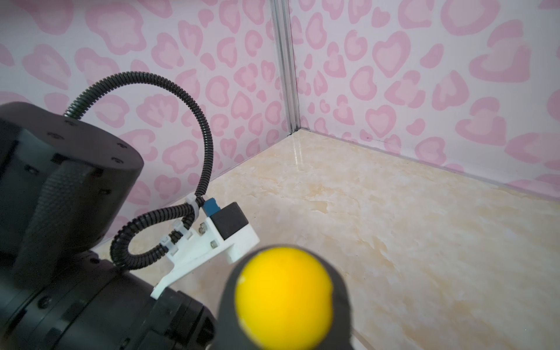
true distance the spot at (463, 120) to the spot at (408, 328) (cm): 35
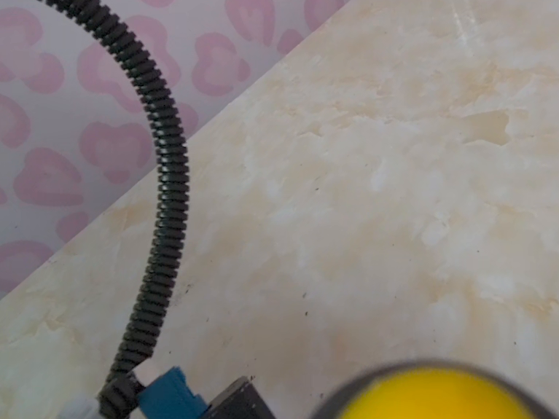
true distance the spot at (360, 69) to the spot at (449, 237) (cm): 20
